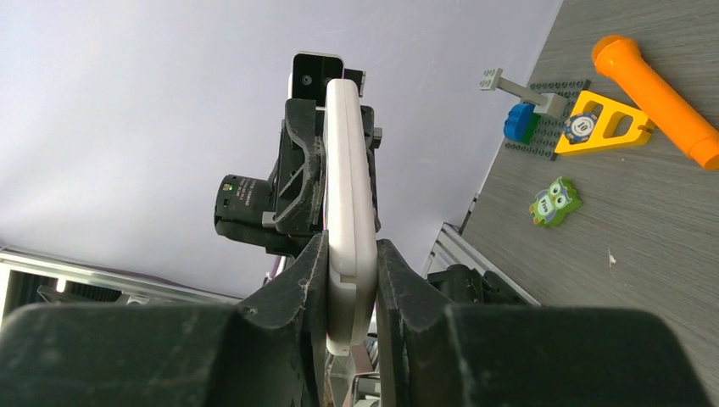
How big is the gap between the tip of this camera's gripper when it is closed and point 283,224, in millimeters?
94

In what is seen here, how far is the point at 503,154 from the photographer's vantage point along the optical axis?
0.701m

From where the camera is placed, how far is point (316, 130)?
0.842 feet

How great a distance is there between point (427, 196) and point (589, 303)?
403 mm

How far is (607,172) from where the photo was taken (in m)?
0.474

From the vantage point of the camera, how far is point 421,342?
5.4 cm

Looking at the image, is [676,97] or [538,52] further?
[538,52]

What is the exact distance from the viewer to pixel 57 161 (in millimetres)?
644

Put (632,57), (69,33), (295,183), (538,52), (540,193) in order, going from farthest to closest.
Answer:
(538,52), (69,33), (540,193), (632,57), (295,183)

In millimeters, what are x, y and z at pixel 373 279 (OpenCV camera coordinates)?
(4, 24, 117)

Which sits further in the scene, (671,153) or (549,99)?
(549,99)

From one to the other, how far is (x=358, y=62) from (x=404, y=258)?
431 mm

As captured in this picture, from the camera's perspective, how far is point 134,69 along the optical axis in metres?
0.625

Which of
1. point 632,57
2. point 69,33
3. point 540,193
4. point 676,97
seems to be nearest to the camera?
point 676,97

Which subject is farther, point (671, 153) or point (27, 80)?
point (27, 80)

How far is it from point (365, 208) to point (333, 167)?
0.084ft

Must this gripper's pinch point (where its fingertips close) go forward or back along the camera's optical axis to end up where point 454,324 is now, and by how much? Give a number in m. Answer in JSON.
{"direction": "back", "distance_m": 0.109}

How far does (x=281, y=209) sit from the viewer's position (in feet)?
0.799

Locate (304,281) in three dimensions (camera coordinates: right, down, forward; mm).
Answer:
(-15, 20, 96)

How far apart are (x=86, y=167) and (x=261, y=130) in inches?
12.56

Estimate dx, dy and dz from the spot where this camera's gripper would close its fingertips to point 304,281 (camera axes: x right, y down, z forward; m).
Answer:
(-0.012, 0.003, -0.053)

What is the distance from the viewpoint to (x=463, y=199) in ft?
2.685

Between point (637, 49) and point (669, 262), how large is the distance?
26.8cm

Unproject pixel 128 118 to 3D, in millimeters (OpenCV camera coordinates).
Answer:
(-414, -154, 645)

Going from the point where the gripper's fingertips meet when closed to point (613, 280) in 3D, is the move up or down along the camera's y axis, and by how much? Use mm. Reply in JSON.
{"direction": "down", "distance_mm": 71}

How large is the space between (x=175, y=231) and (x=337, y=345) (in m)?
0.694

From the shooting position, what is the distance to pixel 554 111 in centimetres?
56.2
